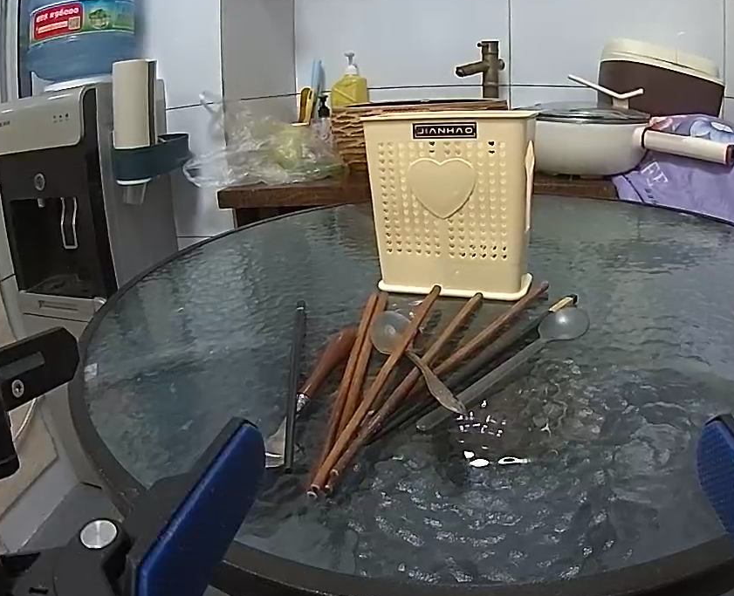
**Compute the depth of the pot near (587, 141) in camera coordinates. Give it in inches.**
34.5 in

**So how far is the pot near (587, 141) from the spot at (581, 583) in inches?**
34.1 in

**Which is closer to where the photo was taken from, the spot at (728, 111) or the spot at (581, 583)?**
the spot at (581, 583)

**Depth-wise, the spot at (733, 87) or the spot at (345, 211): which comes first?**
the spot at (345, 211)

